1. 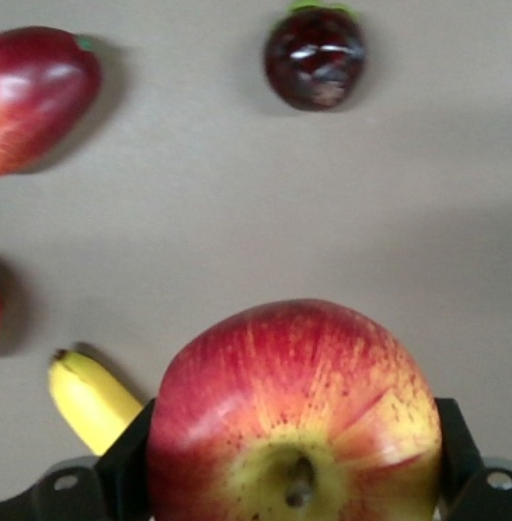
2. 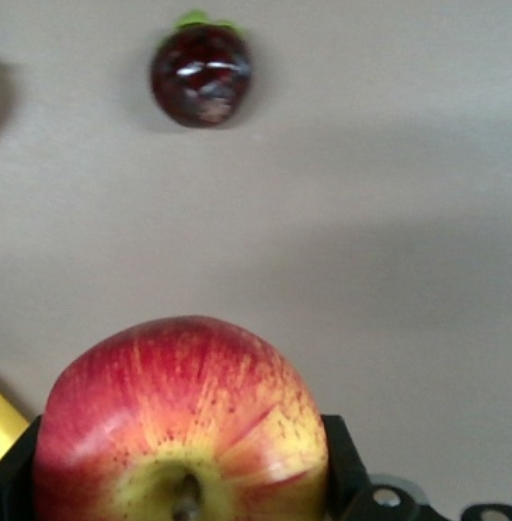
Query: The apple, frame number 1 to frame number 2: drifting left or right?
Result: left
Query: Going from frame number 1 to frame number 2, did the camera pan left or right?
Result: right
